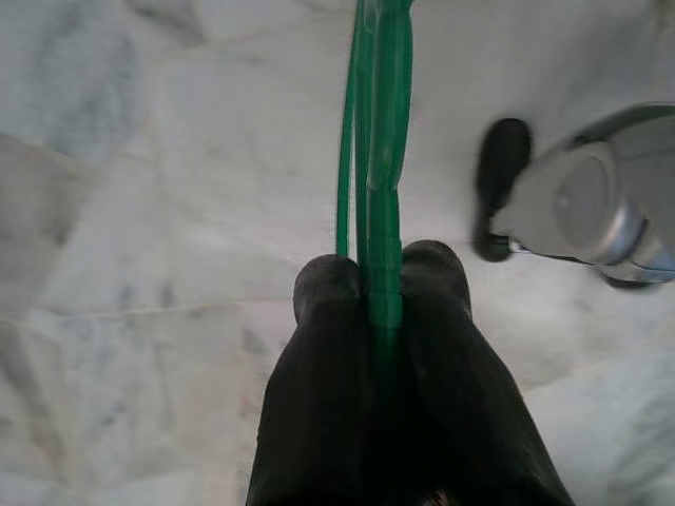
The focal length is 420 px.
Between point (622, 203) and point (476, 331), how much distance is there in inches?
9.22

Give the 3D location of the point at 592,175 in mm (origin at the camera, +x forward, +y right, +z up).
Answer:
(272, 163, 49)

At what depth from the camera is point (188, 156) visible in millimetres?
629

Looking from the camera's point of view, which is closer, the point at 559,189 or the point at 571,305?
the point at 559,189

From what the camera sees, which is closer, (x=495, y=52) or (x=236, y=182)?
(x=495, y=52)

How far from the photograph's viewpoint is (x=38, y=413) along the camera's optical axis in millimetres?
826

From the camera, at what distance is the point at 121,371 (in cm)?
76.7

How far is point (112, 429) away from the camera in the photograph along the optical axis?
81.7cm

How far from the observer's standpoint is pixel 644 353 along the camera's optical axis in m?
0.67

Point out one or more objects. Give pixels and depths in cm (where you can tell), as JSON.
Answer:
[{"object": "pale marble floor", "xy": [158, 210], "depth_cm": 65.8}, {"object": "green hanger", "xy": [379, 158]}]

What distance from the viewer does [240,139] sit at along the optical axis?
61.5 centimetres

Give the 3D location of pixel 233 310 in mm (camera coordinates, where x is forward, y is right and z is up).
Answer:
(697, -172, -95)

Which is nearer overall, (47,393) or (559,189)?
(559,189)

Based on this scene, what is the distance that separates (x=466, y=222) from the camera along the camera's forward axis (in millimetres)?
625

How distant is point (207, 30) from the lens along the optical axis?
0.58 meters

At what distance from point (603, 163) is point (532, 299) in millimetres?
422

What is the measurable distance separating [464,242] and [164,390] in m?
0.59

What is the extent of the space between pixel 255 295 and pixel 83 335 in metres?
0.34
